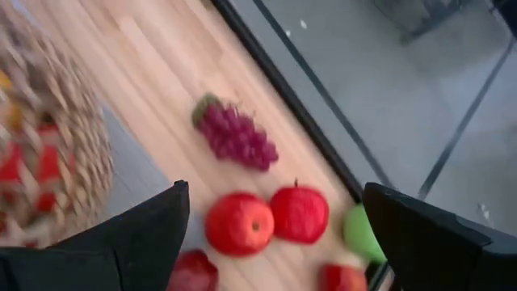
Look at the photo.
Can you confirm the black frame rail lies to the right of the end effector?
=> yes
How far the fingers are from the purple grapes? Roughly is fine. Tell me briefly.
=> Looks like 23 cm.
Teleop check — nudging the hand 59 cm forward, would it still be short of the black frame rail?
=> no
